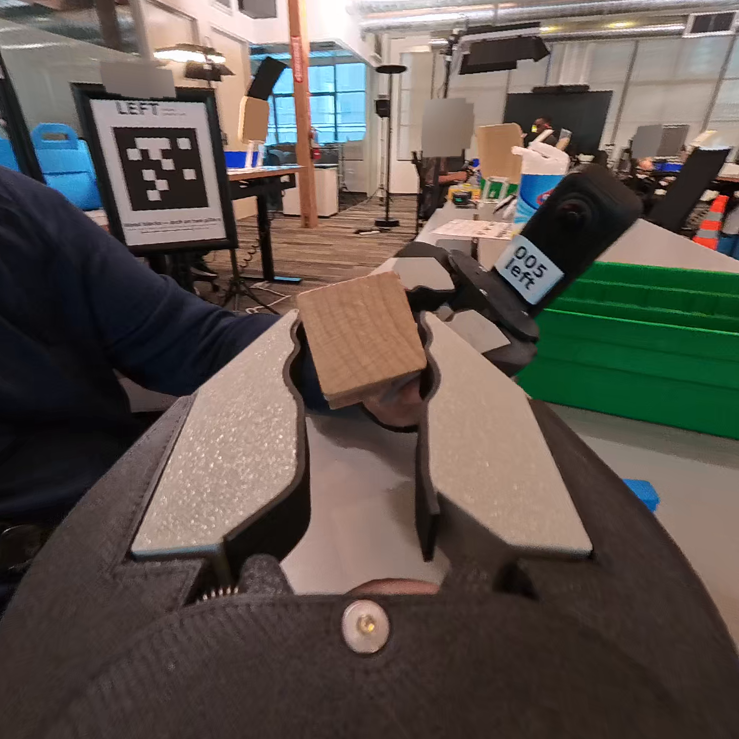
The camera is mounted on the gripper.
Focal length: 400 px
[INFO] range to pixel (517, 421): 0.088 metres
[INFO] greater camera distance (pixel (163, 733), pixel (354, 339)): Pixel (354, 339)
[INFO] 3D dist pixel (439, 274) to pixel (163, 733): 0.203 metres
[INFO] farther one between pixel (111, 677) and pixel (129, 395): Pixel (129, 395)
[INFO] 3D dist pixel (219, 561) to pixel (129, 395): 0.551 metres
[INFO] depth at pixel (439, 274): 0.215 metres
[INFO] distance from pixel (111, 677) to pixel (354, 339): 0.080 metres
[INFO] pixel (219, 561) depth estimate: 0.063 metres
